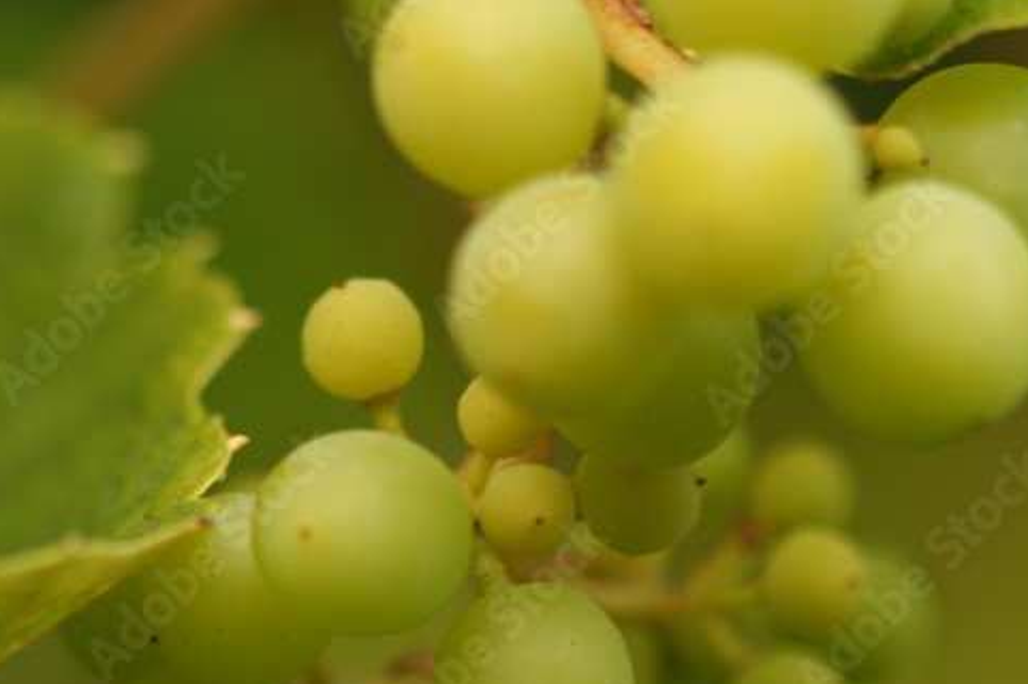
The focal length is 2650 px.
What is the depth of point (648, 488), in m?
0.15
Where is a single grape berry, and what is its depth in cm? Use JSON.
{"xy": [1022, 161], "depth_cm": 14.5}
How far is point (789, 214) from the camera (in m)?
0.12
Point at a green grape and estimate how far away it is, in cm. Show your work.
Pixel: (930, 317)
Edge pixels: (888, 441), (973, 195)
Apparent span = sqrt((973 - 888)**2 + (441 - 195)**2) = 260 px
Real span ~ 1.3 cm
Distance from the camera = focal length * real span / apparent span = 2650 * 1.3 / 260 = 13.2 cm
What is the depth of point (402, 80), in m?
0.14
